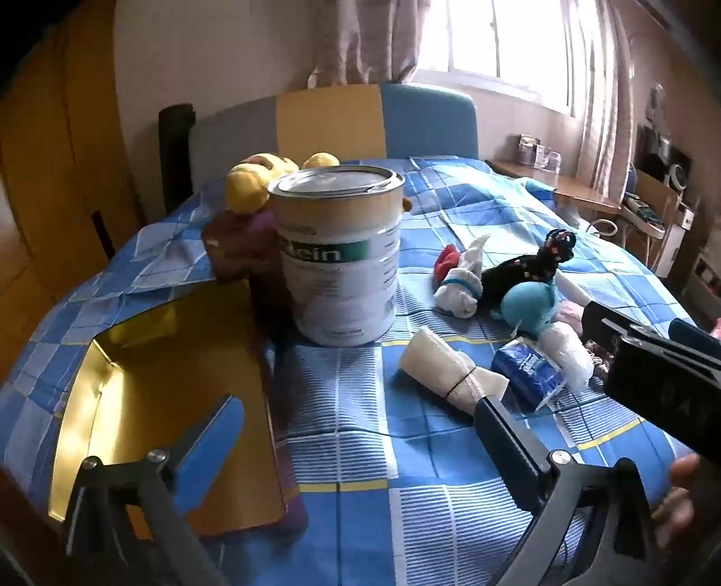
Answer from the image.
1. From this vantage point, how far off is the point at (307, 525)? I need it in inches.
It's 6.0 in away.
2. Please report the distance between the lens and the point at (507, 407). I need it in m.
Somewhere near 0.220 m.
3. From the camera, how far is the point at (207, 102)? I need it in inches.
Close to 32.4 in.
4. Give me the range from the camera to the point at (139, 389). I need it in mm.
Around 249 mm.
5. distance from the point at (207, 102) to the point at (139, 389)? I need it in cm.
I'd say 125.2 cm.
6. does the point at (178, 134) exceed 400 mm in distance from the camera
Yes
